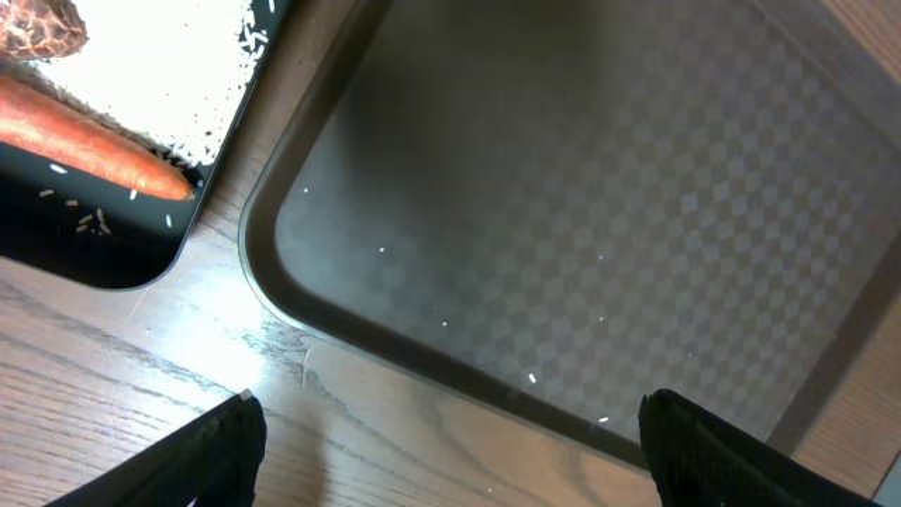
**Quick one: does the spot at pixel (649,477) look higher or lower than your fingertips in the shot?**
Lower

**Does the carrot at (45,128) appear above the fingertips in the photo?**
Yes

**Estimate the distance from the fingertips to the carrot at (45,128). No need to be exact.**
Around 20 cm

